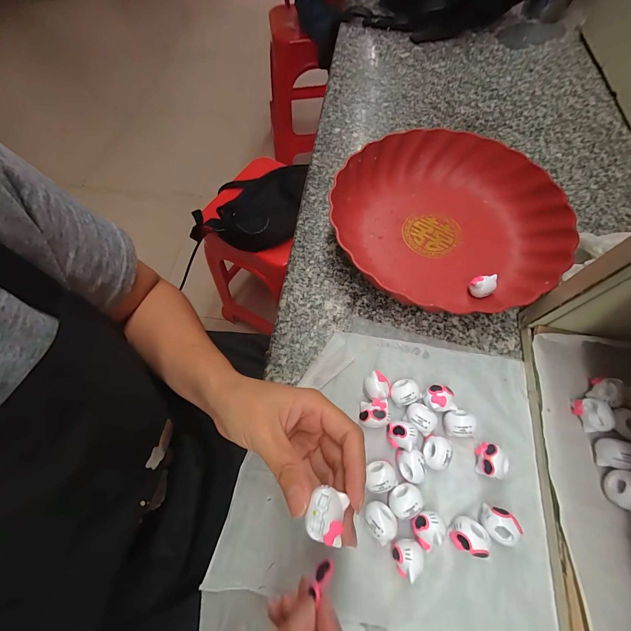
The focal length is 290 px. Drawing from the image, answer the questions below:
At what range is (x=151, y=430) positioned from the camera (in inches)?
9.72

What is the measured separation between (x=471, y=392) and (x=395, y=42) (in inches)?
25.85

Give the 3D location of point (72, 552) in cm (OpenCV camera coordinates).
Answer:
(-15.3, 14.9, 18.5)

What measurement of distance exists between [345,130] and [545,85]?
13.47 inches

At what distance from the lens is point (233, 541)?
0.711 ft

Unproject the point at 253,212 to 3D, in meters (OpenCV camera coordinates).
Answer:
(-0.138, -0.231, 0.656)

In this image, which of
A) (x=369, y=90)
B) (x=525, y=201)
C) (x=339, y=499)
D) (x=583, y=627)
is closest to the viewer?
(x=339, y=499)

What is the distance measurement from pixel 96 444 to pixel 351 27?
788 mm

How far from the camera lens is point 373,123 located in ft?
1.474

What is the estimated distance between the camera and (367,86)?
1.629 ft

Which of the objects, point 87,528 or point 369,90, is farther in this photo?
point 369,90

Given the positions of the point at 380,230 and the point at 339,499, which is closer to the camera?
the point at 339,499

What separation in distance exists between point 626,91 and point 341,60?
0.538 m

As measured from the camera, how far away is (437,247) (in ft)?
1.123

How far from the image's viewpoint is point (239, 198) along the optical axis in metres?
0.654

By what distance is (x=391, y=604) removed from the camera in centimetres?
20.2

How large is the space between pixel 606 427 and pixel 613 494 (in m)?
0.046

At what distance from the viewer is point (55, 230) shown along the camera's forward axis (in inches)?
7.79

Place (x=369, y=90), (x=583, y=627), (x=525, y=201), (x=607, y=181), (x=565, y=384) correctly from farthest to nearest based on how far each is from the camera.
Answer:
(x=369, y=90) → (x=607, y=181) → (x=525, y=201) → (x=565, y=384) → (x=583, y=627)

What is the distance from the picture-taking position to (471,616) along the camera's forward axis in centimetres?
19.9

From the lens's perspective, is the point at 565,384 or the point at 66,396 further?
the point at 565,384

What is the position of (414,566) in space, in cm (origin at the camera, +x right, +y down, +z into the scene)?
(6.7, 16.9, 19.8)

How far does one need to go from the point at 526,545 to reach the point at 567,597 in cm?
3.1
